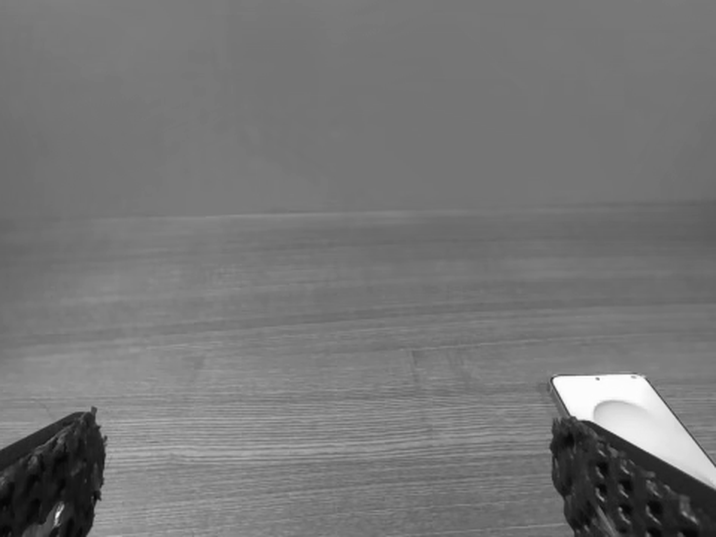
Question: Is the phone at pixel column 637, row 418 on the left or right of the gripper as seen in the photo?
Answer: Right.

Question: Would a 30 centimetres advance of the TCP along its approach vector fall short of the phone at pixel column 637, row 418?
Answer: Nope.

